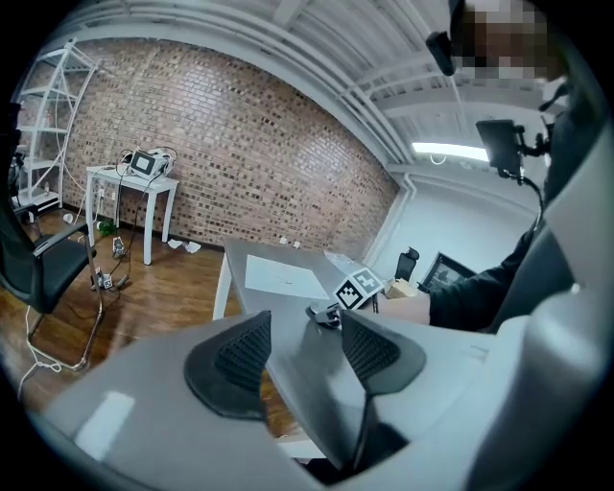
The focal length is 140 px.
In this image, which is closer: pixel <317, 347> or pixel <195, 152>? Pixel <317, 347>
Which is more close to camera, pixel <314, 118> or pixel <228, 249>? Pixel <228, 249>
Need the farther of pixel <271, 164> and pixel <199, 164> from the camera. Pixel <271, 164>
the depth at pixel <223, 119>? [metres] About 1.17 m
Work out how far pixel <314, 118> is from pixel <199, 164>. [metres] About 1.57 m
